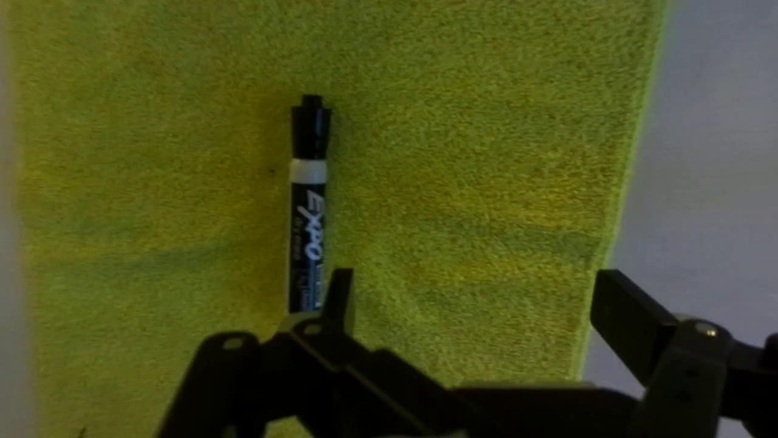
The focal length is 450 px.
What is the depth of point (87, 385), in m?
0.29
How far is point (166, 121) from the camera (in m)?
0.23
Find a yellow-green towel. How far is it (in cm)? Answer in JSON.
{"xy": [462, 152], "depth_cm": 20.5}
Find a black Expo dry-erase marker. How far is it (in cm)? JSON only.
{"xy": [308, 207], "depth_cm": 21.0}
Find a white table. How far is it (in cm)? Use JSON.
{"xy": [699, 152], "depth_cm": 18.5}
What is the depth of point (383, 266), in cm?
22.7
